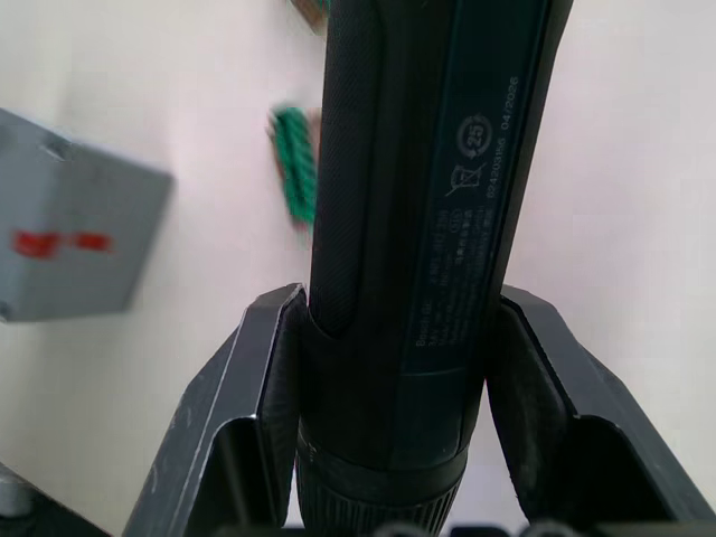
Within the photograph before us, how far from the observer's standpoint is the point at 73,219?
0.577 ft

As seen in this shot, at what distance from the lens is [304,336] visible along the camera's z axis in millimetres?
79

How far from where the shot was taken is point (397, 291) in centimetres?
6.7

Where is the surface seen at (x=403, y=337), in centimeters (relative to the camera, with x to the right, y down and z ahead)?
(0.7, 1.1, 6.9)

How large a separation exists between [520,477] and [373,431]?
25mm

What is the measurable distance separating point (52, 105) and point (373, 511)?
0.894ft

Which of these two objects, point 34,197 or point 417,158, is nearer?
point 417,158

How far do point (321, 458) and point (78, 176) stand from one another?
0.500 ft

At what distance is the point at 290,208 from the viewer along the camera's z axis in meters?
0.173

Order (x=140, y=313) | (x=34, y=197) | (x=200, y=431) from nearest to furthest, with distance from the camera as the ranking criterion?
(x=200, y=431), (x=34, y=197), (x=140, y=313)

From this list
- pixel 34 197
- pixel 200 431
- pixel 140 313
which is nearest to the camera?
pixel 200 431

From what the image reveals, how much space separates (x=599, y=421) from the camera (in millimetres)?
58

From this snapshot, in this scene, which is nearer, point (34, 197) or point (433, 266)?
point (433, 266)

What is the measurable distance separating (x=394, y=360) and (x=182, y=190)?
170 mm

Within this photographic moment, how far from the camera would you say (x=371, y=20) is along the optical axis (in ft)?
0.197

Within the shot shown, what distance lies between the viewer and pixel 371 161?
6.4cm

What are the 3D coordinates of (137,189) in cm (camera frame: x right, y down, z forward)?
(-9.9, -3.3, 19.4)

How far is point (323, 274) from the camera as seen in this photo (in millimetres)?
74

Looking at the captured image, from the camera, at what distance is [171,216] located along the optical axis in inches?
8.24

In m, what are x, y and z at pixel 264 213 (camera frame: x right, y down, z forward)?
(-0.040, -0.022, 0.188)
